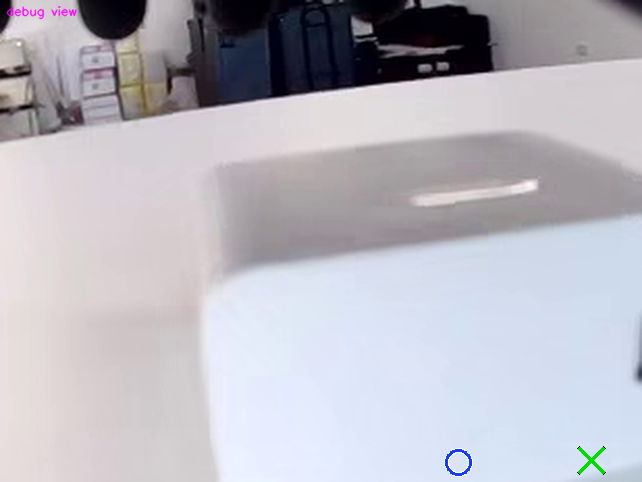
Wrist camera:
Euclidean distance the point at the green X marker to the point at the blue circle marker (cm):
1.6
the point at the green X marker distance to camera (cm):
9.1
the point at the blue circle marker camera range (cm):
8.8
